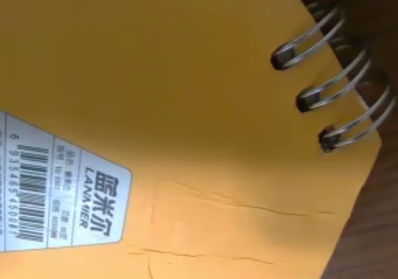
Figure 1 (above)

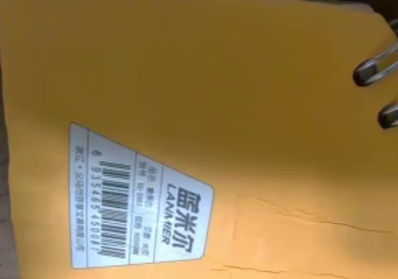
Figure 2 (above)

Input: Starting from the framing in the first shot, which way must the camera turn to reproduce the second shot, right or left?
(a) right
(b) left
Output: (b)
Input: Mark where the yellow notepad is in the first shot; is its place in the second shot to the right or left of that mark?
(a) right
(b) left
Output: (a)
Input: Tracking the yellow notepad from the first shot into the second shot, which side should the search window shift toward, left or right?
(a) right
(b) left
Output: (a)
